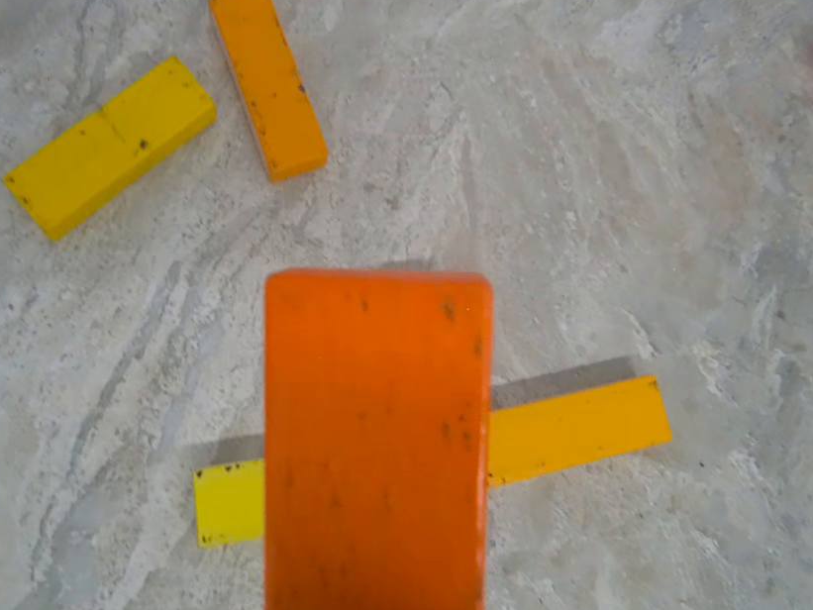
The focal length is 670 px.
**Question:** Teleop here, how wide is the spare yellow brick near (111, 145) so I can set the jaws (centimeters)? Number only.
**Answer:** 3.3

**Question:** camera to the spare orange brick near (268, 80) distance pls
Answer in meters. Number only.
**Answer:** 0.305

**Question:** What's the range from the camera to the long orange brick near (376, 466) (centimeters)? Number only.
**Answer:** 8.4

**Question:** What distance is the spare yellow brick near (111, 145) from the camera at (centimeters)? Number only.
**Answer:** 28.6

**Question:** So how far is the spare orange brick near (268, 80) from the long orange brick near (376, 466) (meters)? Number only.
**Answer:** 0.252

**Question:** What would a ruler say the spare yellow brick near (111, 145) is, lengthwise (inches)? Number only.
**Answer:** 3.5

